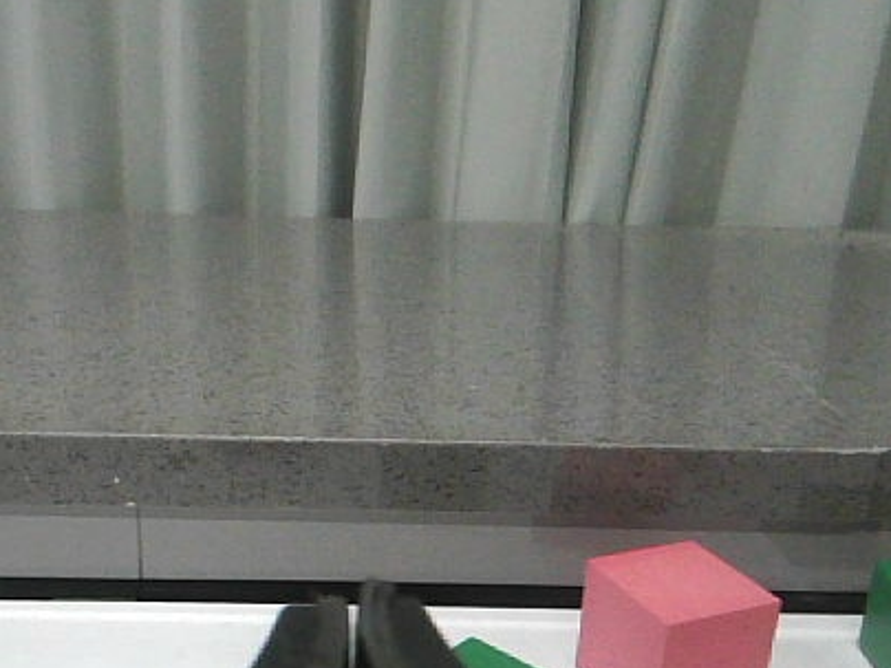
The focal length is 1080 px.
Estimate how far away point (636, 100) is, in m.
1.097
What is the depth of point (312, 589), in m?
0.591
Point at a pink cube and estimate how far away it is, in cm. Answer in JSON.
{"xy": [680, 625], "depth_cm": 46.5}
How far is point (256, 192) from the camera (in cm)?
115.8
